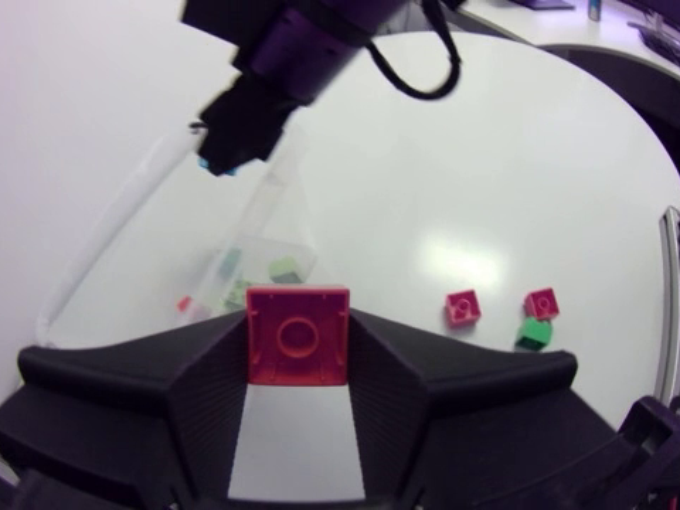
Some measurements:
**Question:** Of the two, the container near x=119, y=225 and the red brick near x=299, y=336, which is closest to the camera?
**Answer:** The red brick

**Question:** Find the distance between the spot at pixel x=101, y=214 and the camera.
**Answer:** 47.1 centimetres

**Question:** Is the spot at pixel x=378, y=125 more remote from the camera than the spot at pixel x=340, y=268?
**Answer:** Yes

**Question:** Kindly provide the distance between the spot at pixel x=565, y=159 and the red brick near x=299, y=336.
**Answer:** 51.1 centimetres

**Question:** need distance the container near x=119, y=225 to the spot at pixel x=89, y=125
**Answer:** 20.7 centimetres

